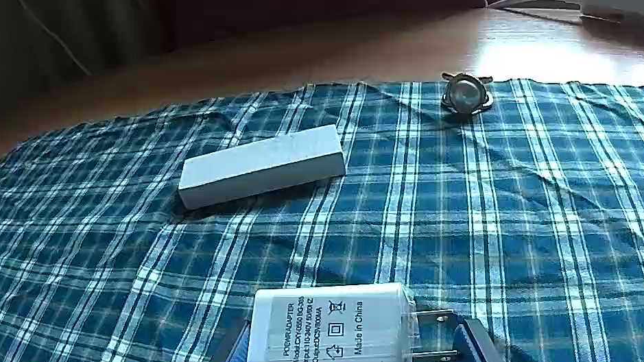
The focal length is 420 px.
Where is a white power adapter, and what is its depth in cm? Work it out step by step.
Location: (333, 348)
Edge pixels: (249, 340), (417, 338)
Size in pixels = √((417 − 249)² + (340 − 338)²) = 168 px
Actual size ≈ 4.5 cm
Depth = focal length × actual size ÷ size in pixels = 420 × 4.5 ÷ 168 = 11.2 cm
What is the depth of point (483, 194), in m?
0.195
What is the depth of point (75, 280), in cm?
19.3
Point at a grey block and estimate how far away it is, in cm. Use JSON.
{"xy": [261, 166], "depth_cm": 21.3}
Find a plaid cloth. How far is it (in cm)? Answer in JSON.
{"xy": [631, 249], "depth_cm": 15.8}
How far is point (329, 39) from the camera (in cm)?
38.7
